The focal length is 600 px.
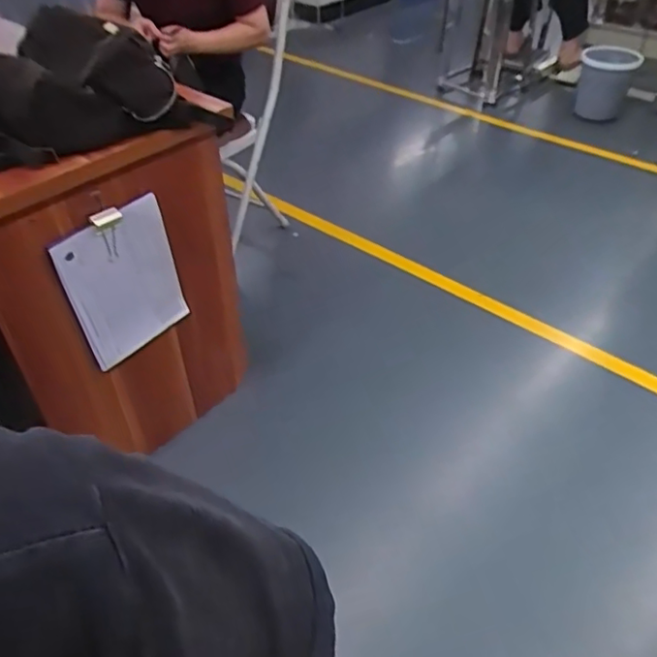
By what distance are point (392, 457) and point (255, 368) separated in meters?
0.595

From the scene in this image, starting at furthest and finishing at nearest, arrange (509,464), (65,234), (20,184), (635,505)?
(509,464) → (635,505) → (65,234) → (20,184)

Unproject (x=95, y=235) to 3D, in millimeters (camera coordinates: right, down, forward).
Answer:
(-391, -155, 1004)

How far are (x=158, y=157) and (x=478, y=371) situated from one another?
1.350m

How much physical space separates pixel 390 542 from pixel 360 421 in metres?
0.430

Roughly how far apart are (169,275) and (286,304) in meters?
0.902

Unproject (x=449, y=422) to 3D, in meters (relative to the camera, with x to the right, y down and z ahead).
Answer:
(0.422, 0.327, 2.092)

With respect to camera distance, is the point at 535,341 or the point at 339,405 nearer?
the point at 535,341

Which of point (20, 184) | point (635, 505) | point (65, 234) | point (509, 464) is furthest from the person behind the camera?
point (509, 464)

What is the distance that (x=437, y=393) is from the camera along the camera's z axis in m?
2.093

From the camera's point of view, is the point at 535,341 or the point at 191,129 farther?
the point at 535,341

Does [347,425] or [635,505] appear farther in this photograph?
[347,425]

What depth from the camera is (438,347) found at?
2060 millimetres

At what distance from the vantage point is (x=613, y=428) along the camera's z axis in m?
1.867

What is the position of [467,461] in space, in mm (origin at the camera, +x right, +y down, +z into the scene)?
(480, 460, 2062)

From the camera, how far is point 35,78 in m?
0.902

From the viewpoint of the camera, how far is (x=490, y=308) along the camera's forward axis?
1951 millimetres

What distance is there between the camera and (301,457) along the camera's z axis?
2.170 metres

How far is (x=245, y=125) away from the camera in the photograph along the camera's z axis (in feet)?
5.751

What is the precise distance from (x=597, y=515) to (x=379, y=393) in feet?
2.608

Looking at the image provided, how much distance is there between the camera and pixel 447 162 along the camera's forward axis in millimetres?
2770

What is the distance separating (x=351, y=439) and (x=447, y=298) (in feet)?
2.012

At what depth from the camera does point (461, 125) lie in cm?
263.8
